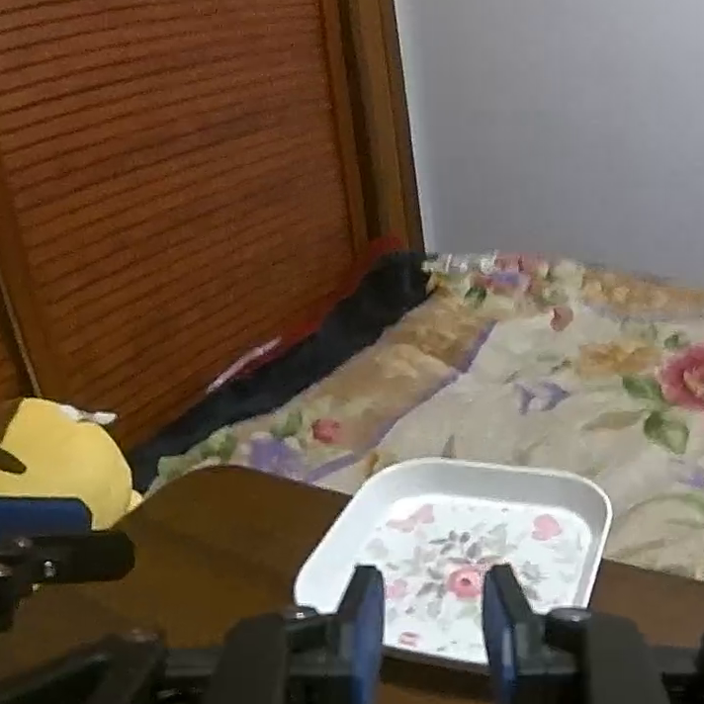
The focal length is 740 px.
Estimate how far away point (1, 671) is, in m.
0.35
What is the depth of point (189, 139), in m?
0.98
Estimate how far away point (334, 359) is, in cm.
114.9
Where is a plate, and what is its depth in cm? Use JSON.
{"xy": [464, 544], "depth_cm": 40.0}
